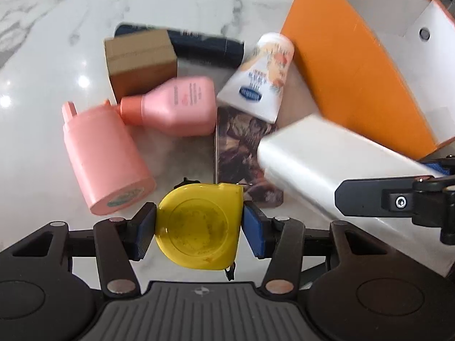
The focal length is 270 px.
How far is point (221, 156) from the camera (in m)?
0.217
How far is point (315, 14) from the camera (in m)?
0.229
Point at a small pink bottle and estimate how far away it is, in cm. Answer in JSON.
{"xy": [178, 109], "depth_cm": 21.2}
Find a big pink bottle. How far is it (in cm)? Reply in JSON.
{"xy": [106, 156], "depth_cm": 18.3}
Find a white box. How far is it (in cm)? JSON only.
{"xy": [326, 163], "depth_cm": 15.0}
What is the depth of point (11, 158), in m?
0.219
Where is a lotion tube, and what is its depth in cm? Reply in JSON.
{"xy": [258, 80], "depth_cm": 24.6}
